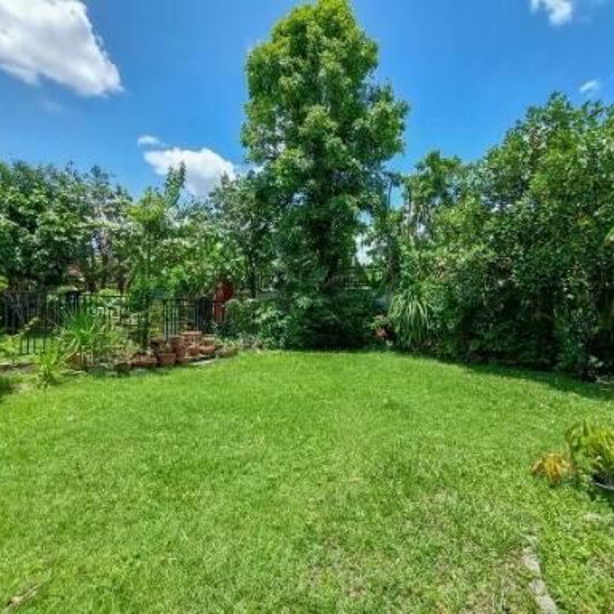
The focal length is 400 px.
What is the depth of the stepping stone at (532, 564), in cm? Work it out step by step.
Edges: (525, 548), (537, 576)
Physical span: about 16.7 cm
Span in the image = sqrt((537 - 525)^2 + (576 - 548)^2) = 30 px
Depth = focal length * physical span / span in the image = 400 * 16.7 / 30 = 222.7 cm
